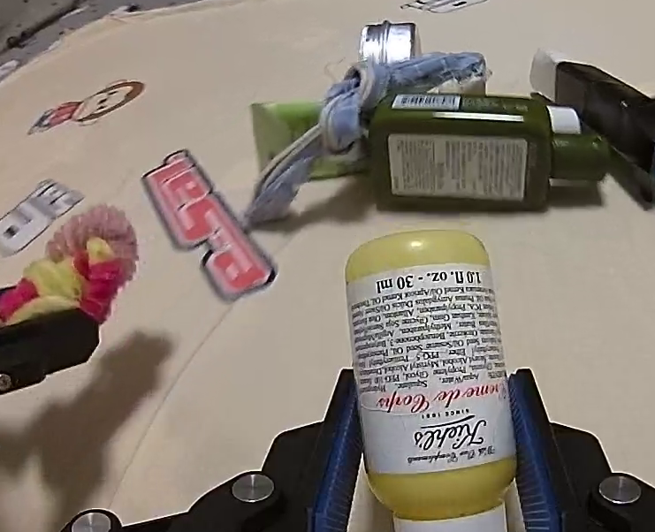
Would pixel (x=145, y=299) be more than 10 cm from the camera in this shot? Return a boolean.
True

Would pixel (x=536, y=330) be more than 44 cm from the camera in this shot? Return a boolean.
False

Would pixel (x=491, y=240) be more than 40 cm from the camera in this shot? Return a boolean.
False

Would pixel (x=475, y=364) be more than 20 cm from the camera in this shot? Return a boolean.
False

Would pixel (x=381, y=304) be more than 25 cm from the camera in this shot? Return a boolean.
False

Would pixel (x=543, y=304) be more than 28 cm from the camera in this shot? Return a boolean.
False

